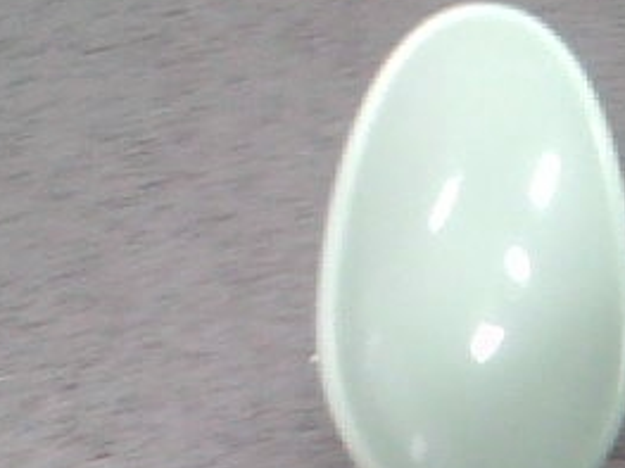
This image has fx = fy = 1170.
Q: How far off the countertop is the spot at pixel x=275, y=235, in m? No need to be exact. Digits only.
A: 0.00
